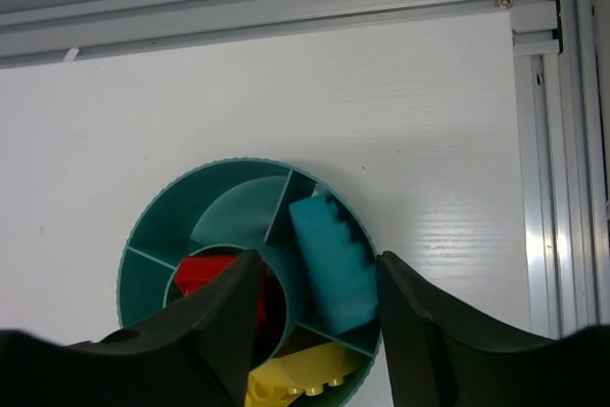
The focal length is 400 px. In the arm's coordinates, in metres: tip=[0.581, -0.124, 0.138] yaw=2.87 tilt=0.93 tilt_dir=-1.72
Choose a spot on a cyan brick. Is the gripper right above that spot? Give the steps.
Cyan brick: pixel (333, 262)
Spot straight below the gripper: (332, 252)
Offset right in the image ≈ 0.000 m
Offset up in the image ≈ -0.004 m
Image right, in the arm's axes = (cos(yaw), sin(yaw)) = (cos(2.87), sin(2.87)) = (-0.963, 0.268)
Image up, in the arm's axes = (-sin(yaw), cos(yaw)) = (-0.268, -0.963)
Move = offset right × image right + offset up × image up = 0.000 × (-0.963, 0.268) + (-0.004) × (-0.268, -0.963) = (0.001, 0.004) m
Target = tip + move = (0.581, -0.124) + (0.001, 0.004) = (0.582, -0.120) m
Length of the move = √(0.001² + 0.004²) = 0.004 m
Lined up (within 0.02 m)? 0.004 < 0.02, so yes
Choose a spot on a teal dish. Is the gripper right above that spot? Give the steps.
Teal dish: pixel (129, 257)
Spot straight below the gripper: (332, 252)
Offset right in the image ≈ -0.118 m
Offset up in the image ≈ -0.004 m
Image right, in the arm's axes = (cos(yaw), sin(yaw)) = (cos(2.87), sin(2.87)) = (-0.963, 0.268)
Image up, in the arm's axes = (-sin(yaw), cos(yaw)) = (-0.268, -0.963)
Move = offset right × image right + offset up × image up = -0.118 × (-0.963, 0.268) + (-0.004) × (-0.268, -0.963) = (0.115, -0.028) m
Target = tip + move = (0.581, -0.124) + (0.115, -0.028) = (0.696, -0.152) m
Length of the move = √(0.115² + (-0.028)²) = 0.118 m
Lined up (within 0.02 m)? 0.118 ≥ 0.02, so no
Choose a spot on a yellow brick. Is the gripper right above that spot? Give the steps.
Yellow brick: pixel (287, 385)
Spot straight below the gripper: (332, 252)
Offset right in the image ≈ -0.025 m
Offset up in the image ≈ -0.066 m
Image right, in the arm's axes = (cos(yaw), sin(yaw)) = (cos(2.87), sin(2.87)) = (-0.963, 0.268)
Image up, in the arm's axes = (-sin(yaw), cos(yaw)) = (-0.268, -0.963)
Move = offset right × image right + offset up × image up = -0.025 × (-0.963, 0.268) + (-0.066) × (-0.268, -0.963) = (0.042, 0.057) m
Target = tip + move = (0.581, -0.124) + (0.042, 0.057) = (0.623, -0.067) m
Length of the move = √(0.042² + 0.057²) = 0.071 m
Lined up (within 0.02 m)? 0.071 ≥ 0.02, so no
